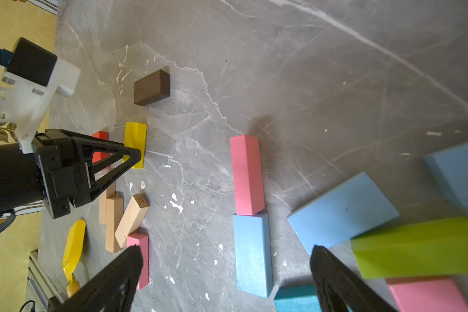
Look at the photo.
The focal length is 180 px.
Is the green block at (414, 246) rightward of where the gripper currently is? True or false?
true
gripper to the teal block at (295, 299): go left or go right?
Hmm, right.
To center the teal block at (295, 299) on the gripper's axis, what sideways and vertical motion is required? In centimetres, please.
It's 5.4cm to the right and 6.1cm down in the gripper's frame.
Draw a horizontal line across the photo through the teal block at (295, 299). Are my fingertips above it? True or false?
True.
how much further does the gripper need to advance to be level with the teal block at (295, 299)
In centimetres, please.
1.1cm along the approach axis.
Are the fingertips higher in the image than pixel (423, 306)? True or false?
True.
